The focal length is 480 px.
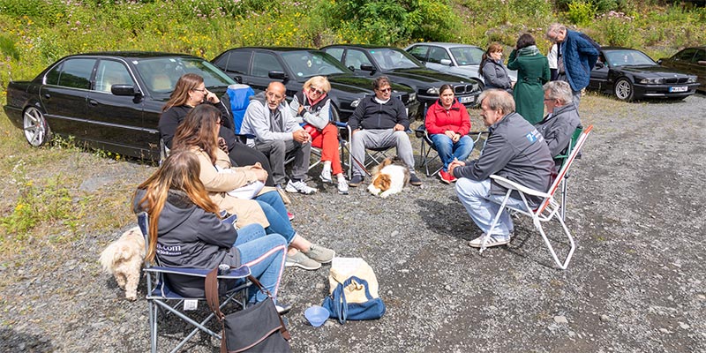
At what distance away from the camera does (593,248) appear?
172 inches

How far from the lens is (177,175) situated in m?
2.73

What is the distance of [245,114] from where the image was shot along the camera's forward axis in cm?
559

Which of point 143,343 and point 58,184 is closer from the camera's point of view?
point 143,343

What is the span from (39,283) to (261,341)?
2.30 metres

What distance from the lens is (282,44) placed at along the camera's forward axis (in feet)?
47.0

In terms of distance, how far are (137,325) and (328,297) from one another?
1278 millimetres

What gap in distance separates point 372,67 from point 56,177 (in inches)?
233

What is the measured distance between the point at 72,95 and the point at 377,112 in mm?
4247

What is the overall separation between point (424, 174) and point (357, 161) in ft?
3.55

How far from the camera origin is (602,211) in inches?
207

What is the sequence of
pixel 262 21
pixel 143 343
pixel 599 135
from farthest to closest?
pixel 262 21 → pixel 599 135 → pixel 143 343

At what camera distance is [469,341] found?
10.1 feet

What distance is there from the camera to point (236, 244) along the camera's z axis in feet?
10.5

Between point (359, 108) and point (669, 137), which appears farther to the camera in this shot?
point (669, 137)

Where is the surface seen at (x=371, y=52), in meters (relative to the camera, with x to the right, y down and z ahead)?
(0.38, -2.59, 10.13)

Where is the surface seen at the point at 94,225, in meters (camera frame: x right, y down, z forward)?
(-2.50, 0.48, 4.70)

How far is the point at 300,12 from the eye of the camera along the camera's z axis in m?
17.7

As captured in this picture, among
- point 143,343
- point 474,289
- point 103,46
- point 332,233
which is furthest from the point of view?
point 103,46

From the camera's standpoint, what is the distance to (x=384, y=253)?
4.23 metres

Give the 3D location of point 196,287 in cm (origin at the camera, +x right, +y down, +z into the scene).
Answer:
(-89, 63, 275)

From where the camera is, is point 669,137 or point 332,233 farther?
point 669,137

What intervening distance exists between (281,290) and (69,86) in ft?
17.0
